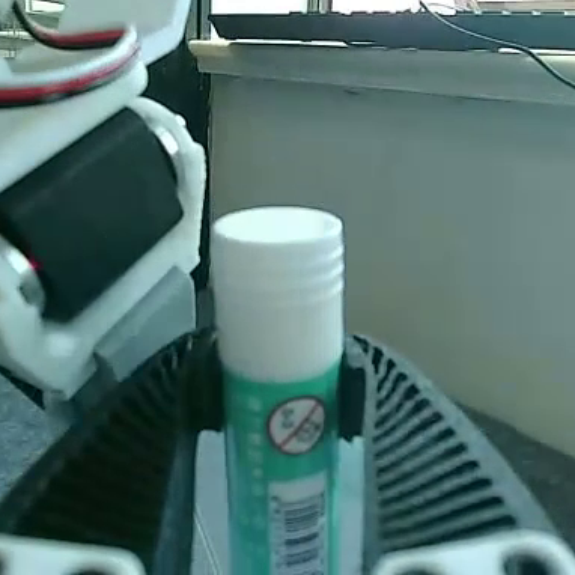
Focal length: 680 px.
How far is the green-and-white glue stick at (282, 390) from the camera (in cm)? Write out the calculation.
True size ≈ 2.0 cm
Edge pixels: (223, 390), (337, 390)
Size in the image = 337 − 223 = 114 px
Depth = focal length × true size / size in the image = 680 × 2.0 / 114 = 11.9 cm
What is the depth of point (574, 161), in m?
0.430
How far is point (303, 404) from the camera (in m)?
0.114
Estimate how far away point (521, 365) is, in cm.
47.5
